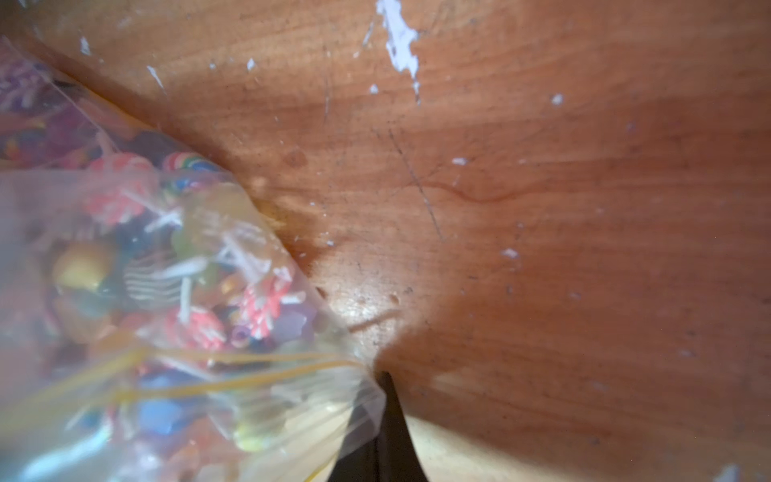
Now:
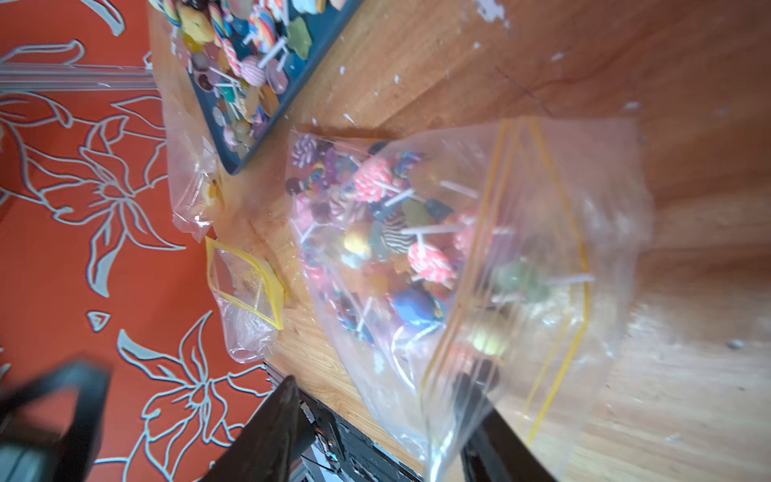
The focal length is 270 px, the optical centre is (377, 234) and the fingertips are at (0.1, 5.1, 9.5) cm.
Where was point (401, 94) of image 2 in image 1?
[253, 91]
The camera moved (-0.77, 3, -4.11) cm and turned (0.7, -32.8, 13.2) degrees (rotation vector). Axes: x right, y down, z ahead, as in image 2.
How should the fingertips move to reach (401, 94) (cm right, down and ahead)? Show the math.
Same point in image 1: (253, 91)
Lens distortion: small, but non-square pixels can throw off triangulation
Depth by eye ≈ 14.5 cm
Right of the camera ≈ 1.3 cm
Down from the camera ≈ -7.0 cm
Offset = (right, down, depth) − fingertips = (1.3, -7.0, 14.5) − (0.1, 5.1, 9.5) = (1.2, -12.1, 5.0) cm
Between the fingers? no
